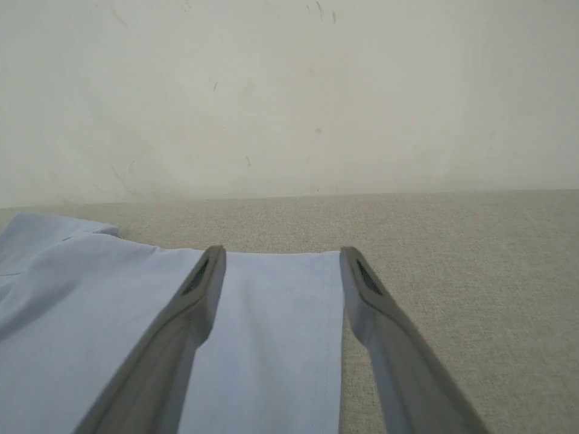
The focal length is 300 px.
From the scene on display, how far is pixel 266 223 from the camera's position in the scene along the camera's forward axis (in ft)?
1.119

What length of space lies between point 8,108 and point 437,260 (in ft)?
2.372

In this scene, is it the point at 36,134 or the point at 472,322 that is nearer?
the point at 472,322

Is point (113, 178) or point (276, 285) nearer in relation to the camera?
point (276, 285)

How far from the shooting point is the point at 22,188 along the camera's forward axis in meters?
0.633

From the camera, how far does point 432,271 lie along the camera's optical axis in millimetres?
257

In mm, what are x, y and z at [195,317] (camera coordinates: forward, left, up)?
(78, 25, -27)

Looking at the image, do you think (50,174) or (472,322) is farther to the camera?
(50,174)

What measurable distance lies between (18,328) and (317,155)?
0.444 m

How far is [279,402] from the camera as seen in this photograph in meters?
0.182

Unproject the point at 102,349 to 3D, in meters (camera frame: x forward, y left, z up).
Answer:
(0.222, 0.144, -0.102)

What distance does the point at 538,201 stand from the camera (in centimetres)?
34.4

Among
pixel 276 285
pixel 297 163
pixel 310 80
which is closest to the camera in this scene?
pixel 276 285

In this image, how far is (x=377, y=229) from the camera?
0.313 metres

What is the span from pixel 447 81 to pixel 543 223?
240mm

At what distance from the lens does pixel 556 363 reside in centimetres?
18.5

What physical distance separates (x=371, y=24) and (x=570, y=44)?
0.889 feet

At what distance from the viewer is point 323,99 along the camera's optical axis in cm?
45.6

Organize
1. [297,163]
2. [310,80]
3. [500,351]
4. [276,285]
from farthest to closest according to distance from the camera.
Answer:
[297,163] → [310,80] → [276,285] → [500,351]

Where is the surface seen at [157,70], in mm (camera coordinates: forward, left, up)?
(443, 201, 224)

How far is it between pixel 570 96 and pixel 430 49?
22.9 cm

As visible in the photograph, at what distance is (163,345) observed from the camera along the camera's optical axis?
0.067 metres

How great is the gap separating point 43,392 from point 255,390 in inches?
6.00
